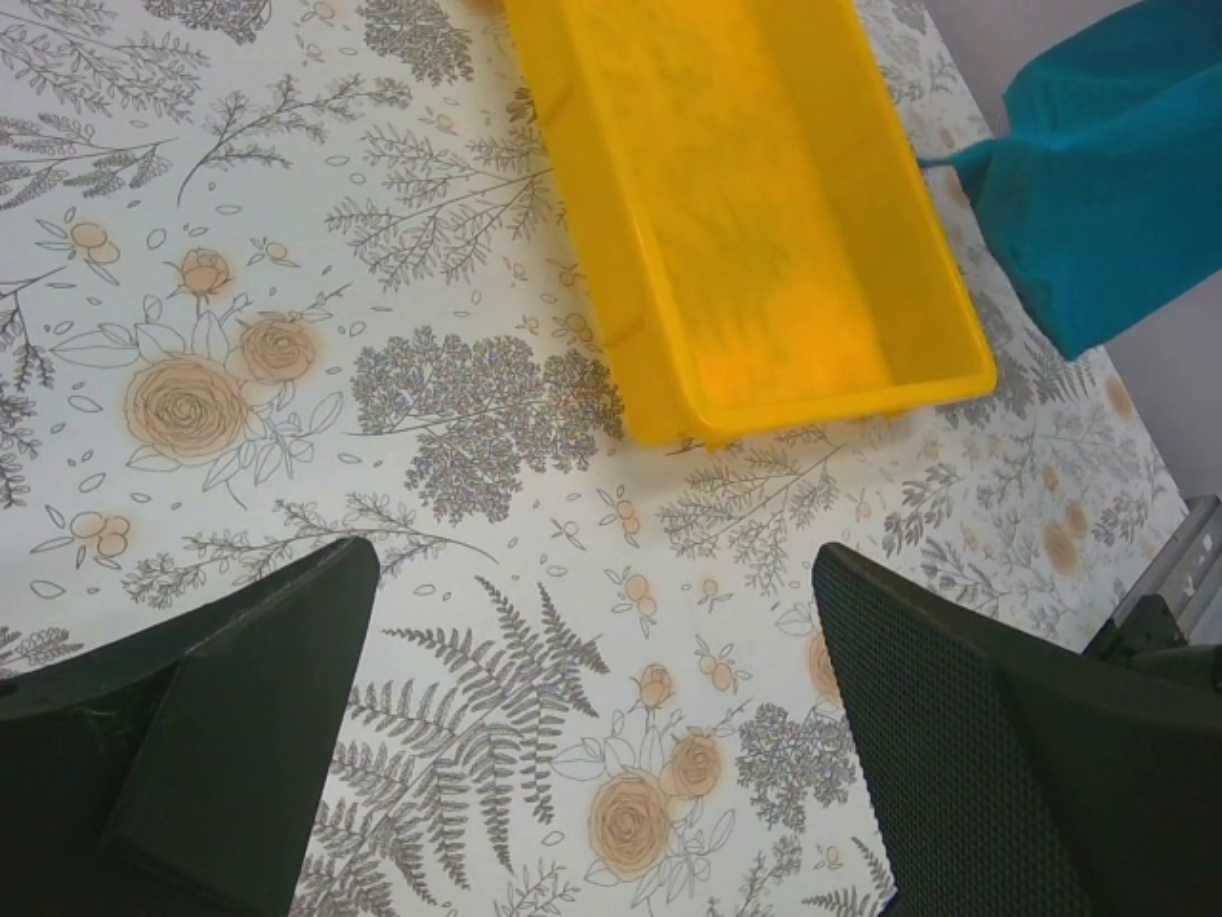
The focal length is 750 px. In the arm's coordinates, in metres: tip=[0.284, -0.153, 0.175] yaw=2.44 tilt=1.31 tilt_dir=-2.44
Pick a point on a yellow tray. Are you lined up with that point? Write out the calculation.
Yellow tray: at (770, 262)
Where the gripper would land, going straight down: (370, 652)
Error right in the picture: about 0.213 m
Error up in the picture: about 0.250 m
Picture right, in the arm's axes = (cos(yaw), sin(yaw)) = (cos(2.44), sin(2.44)) = (-0.764, 0.645)
Picture up, in the arm's axes = (-sin(yaw), cos(yaw)) = (-0.645, -0.764)
Move = error right * picture right + error up * picture up = 0.213 * (-0.764, 0.645) + 0.250 * (-0.645, -0.764) = (-0.324, -0.054) m
New position = tip + move = (0.284, -0.153) + (-0.324, -0.054) = (-0.040, -0.207) m
Distance to move = sqrt((-0.324)^2 + (-0.054)^2) = 0.328 m
Lined up (within 0.02 m)? 0.328 >= 0.02, so no
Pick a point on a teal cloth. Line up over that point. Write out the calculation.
Teal cloth: at (1096, 201)
Where the gripper would land, going straight down: (370, 652)
Error right in the picture: about 0.357 m
Error up in the picture: about 0.270 m
Picture right, in the arm's axes = (cos(yaw), sin(yaw)) = (cos(2.44), sin(2.44)) = (-0.764, 0.645)
Picture up, in the arm's axes = (-sin(yaw), cos(yaw)) = (-0.645, -0.764)
Move = error right * picture right + error up * picture up = 0.357 * (-0.764, 0.645) + 0.270 * (-0.645, -0.764) = (-0.447, 0.024) m
New position = tip + move = (0.284, -0.153) + (-0.447, 0.024) = (-0.163, -0.129) m
Distance to move = sqrt((-0.447)^2 + 0.024^2) = 0.448 m
Lined up already (within 0.02 m)? 0.448 >= 0.02, so no
